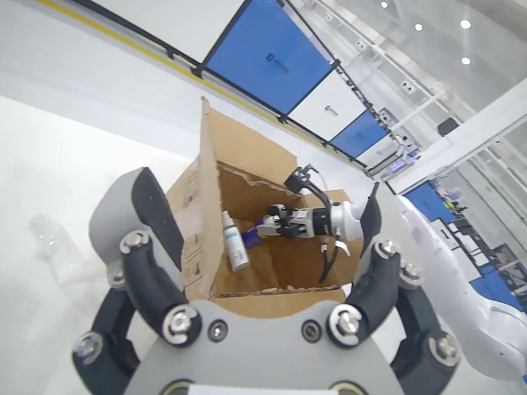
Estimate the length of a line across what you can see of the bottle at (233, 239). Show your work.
Physical span ≈ 14.0 cm
Edges: (225, 210), (241, 268)
Span in pixels = sqrt((241 - 225)^2 + (268 - 210)^2) = 60 px
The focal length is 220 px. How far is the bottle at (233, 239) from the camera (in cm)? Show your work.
Distance = focal length * physical span / span in pixels = 220 * 14.0 / 60 = 51.3 cm
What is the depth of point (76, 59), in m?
1.349
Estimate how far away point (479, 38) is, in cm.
588.0
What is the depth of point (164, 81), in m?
1.909
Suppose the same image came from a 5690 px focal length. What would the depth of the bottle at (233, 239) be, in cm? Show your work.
Distance = focal length * physical span / span in pixels = 5690 * 14.0 / 60 = 1327.7 cm
